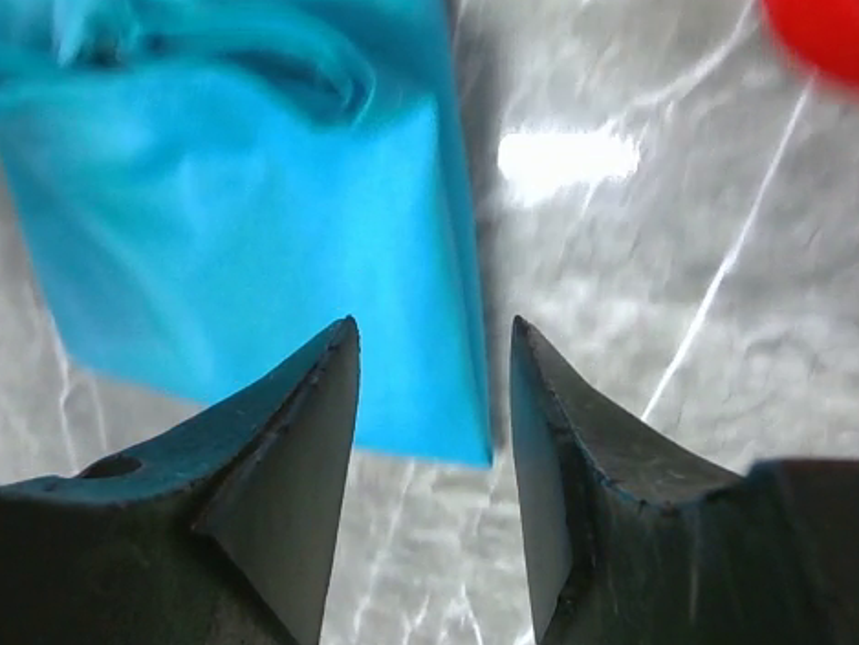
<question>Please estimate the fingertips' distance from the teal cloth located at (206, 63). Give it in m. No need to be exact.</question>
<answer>0.12</answer>
